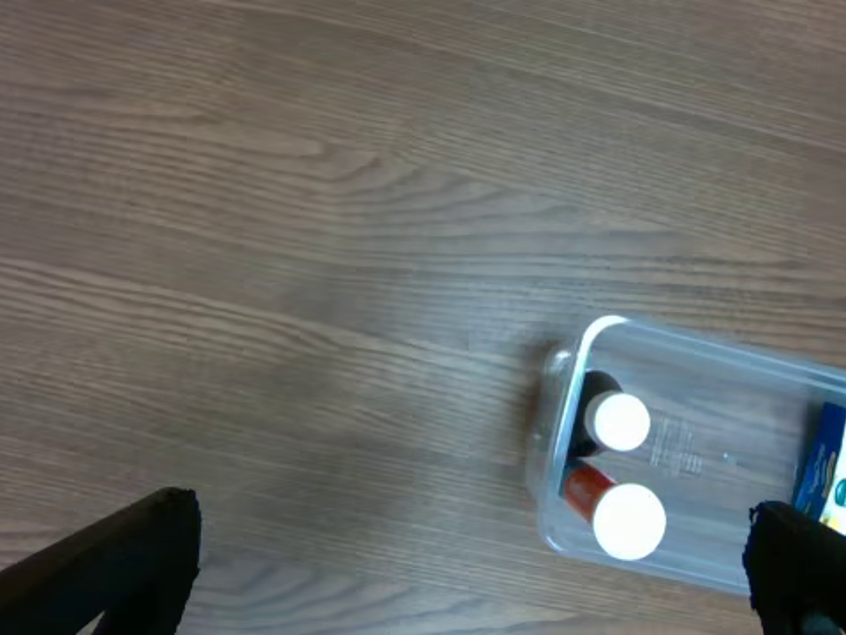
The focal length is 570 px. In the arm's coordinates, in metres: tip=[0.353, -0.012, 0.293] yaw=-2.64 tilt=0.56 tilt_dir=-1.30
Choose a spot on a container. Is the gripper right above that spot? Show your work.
Container: at (734, 397)
Going straight down, the gripper lands at: (407, 407)
Gap right in the picture ≈ 0.241 m
Gap up in the picture ≈ 0.007 m
Picture right, in the arm's axes = (cos(yaw), sin(yaw)) = (cos(-2.64), sin(-2.64)) = (-0.877, -0.481)
Picture up, in the arm's axes = (-sin(yaw), cos(yaw)) = (0.481, -0.877)
Move = gap right · picture right + gap up · picture up = 0.241 · (-0.877, -0.481) + 0.007 · (0.481, -0.877) = (-0.208, -0.122) m
Target = tip + move = (0.353, -0.012) + (-0.208, -0.122) = (0.145, -0.134) m
Distance to move = √((-0.208)² + (-0.122)²) = 0.241 m
Lined up (within 0.02 m)? 0.241 ≥ 0.02, so no
